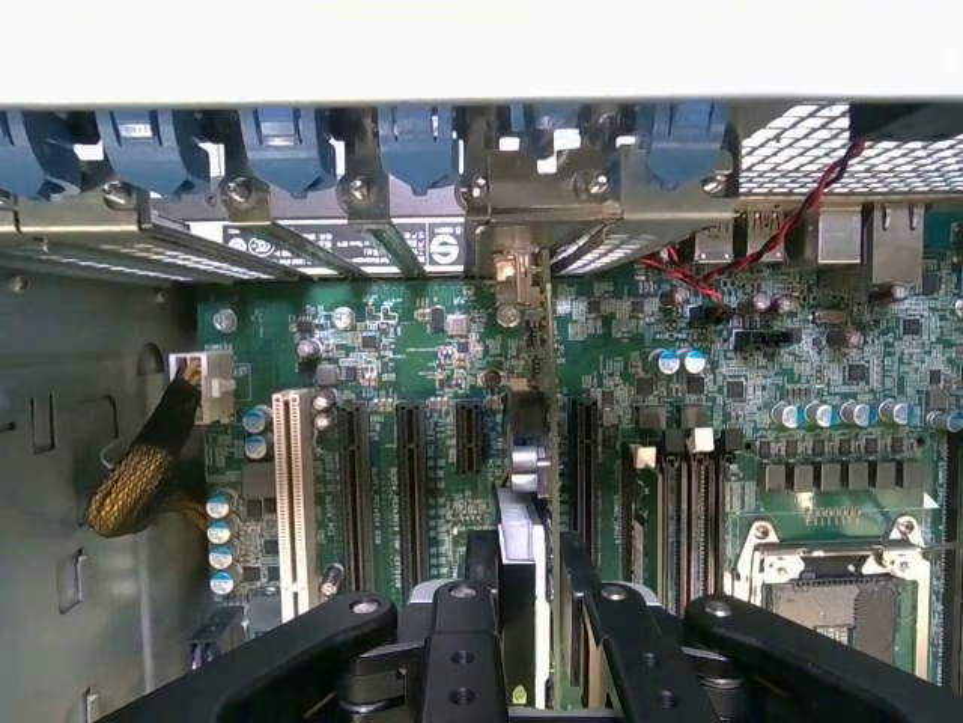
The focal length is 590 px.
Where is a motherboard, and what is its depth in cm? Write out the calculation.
Location: (754, 452)
Endpoints: (205, 446), (947, 446)
Size in the image = 947 - 205 = 742 px
True size ~ 27.4 cm
Distance = focal length * true size / size in the image = 590 * 27.4 / 742 = 21.8 cm
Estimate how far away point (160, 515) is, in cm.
19.2
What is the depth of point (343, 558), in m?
0.214
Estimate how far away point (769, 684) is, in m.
0.091
